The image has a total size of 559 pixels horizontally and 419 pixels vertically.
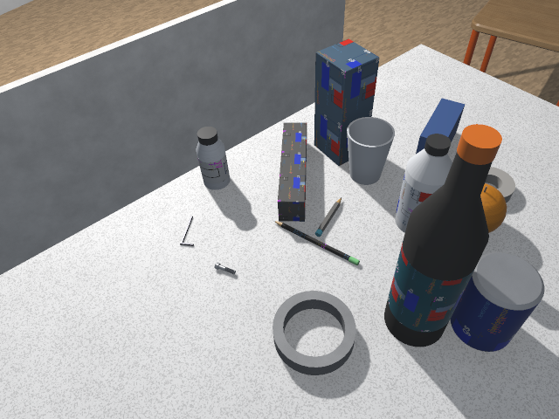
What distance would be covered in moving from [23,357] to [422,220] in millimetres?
512

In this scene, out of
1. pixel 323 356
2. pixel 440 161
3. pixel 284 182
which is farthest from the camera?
pixel 284 182

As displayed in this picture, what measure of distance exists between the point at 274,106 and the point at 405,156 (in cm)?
52.2

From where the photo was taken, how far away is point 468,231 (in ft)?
1.339

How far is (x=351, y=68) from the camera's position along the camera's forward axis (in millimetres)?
646

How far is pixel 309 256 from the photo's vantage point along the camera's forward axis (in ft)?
2.155

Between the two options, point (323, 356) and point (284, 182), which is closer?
point (323, 356)

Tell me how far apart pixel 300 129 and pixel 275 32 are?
0.409m

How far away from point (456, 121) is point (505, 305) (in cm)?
37.4

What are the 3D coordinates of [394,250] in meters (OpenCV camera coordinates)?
(0.166, 0.059, 0.657)

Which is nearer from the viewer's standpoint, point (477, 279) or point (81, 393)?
point (477, 279)

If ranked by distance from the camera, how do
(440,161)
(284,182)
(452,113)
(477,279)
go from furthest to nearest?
1. (452,113)
2. (284,182)
3. (440,161)
4. (477,279)

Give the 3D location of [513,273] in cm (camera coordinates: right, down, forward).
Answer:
(25.5, 7.0, 49.5)

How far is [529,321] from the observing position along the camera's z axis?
1.886 ft

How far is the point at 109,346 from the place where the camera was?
578mm

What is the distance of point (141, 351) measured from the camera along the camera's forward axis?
0.572 meters

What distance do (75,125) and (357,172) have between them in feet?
1.807

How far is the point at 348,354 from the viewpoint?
545 mm

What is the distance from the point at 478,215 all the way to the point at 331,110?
1.192 feet

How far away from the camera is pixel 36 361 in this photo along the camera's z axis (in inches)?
22.39

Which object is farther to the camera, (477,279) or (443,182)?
(443,182)

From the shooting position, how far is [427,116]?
0.857 m

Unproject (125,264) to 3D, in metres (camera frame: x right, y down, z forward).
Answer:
(-0.224, 0.081, 0.661)
